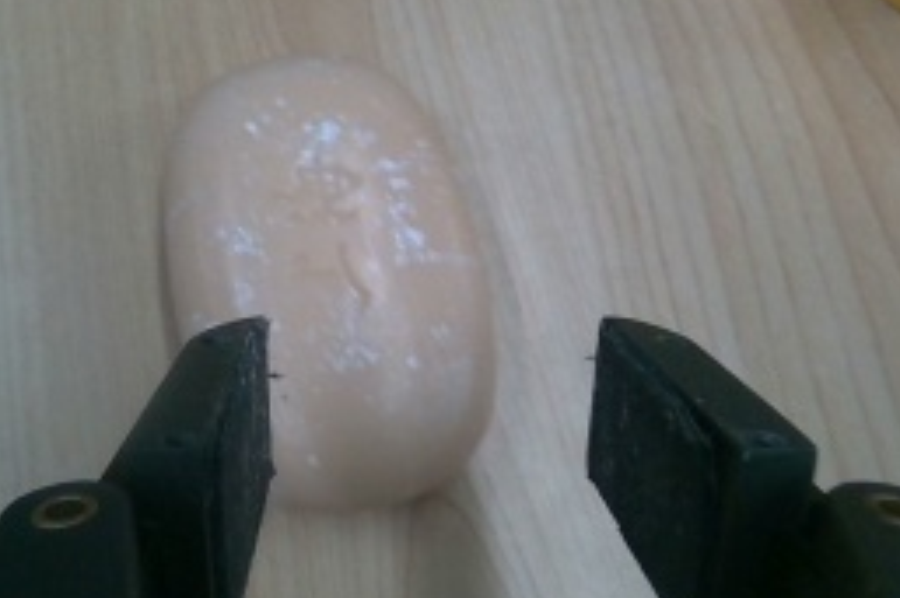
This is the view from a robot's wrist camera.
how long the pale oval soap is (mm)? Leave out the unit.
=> 85
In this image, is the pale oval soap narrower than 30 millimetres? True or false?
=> False
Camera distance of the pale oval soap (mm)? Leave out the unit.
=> 134
